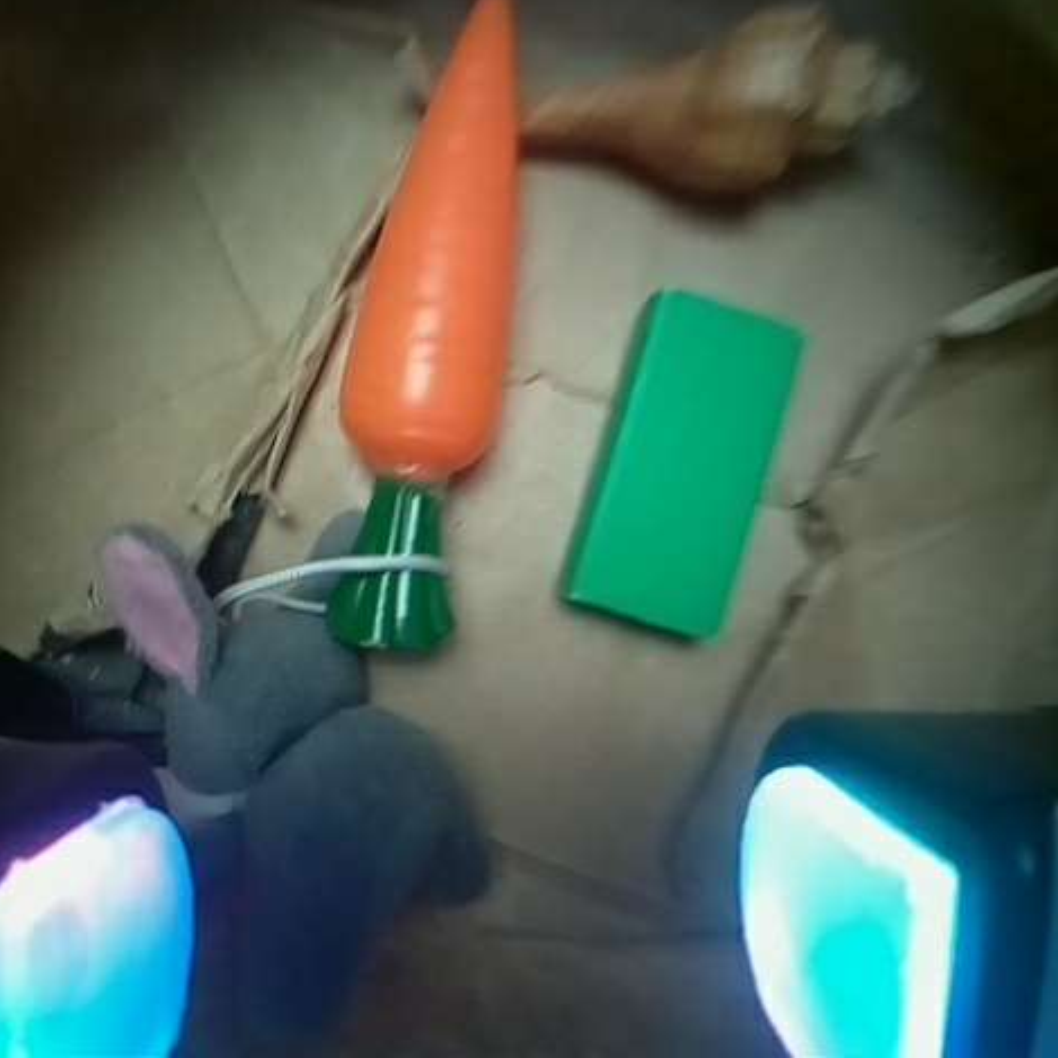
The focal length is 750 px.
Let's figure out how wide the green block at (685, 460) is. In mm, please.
around 31 millimetres

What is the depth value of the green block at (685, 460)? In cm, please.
around 13.8 centimetres

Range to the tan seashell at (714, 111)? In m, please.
around 0.135 metres

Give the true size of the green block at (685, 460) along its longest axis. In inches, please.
around 2.4 inches

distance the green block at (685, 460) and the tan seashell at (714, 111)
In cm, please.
around 6.6 centimetres

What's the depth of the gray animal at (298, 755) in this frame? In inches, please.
around 4.7 inches

